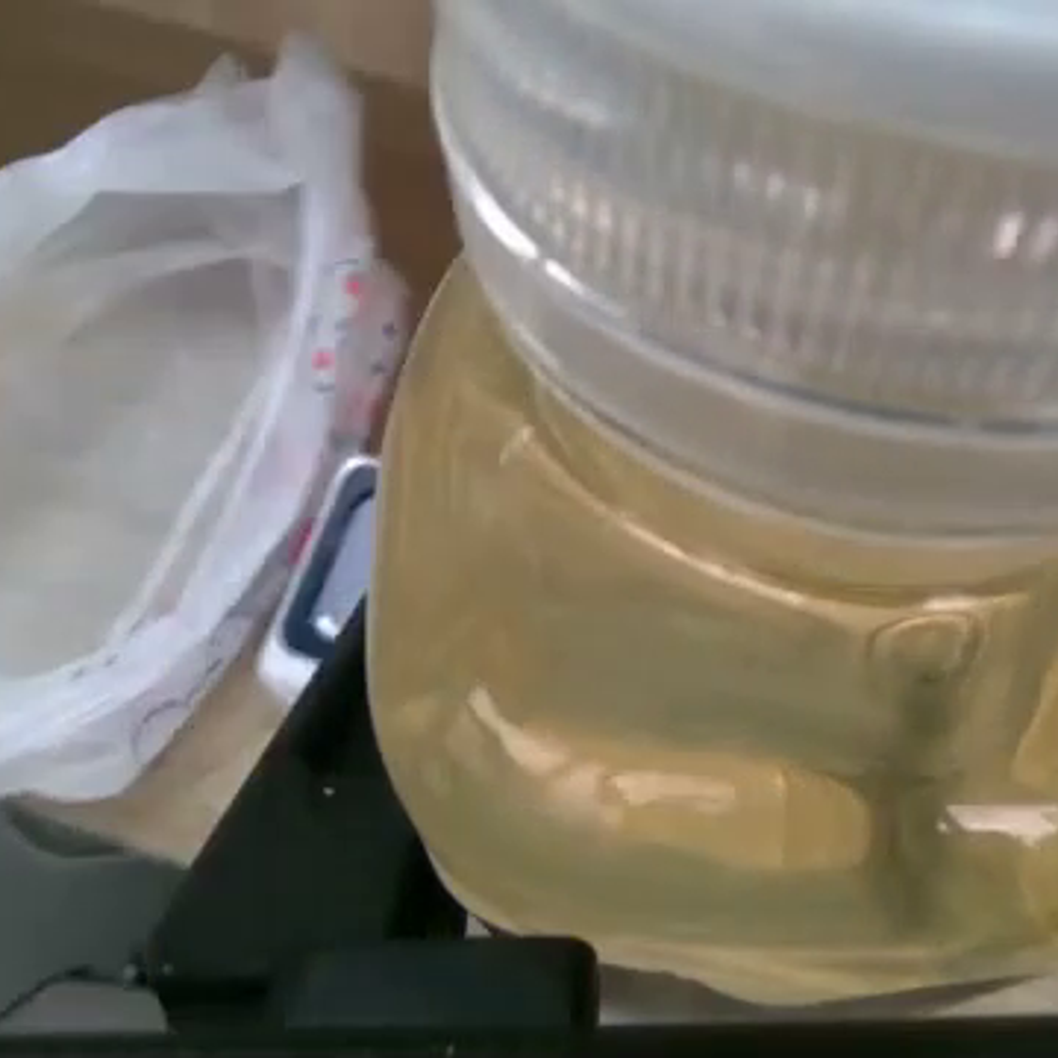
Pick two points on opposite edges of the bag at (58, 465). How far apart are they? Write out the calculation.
True size ~ 30.1 cm
Opposite edges: (58, 151), (58, 797)
Size in pixels = 797 - 151 = 646 px
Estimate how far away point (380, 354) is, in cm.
49.5
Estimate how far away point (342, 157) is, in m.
0.47
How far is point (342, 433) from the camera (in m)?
0.46
